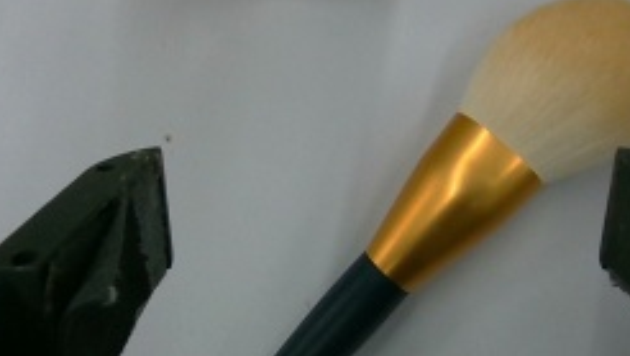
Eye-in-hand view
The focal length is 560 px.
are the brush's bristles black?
No, the bristles are a pale cream or tan colour.

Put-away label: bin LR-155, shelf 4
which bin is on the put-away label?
The label says bin LR-155.

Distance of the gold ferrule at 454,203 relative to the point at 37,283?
The point at 37,283 and the gold ferrule at 454,203 are 10.0 centimeters apart.

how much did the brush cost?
Can't tell from the photo.

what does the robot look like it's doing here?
It looks like the open gripper is lining up to pick up the brush.

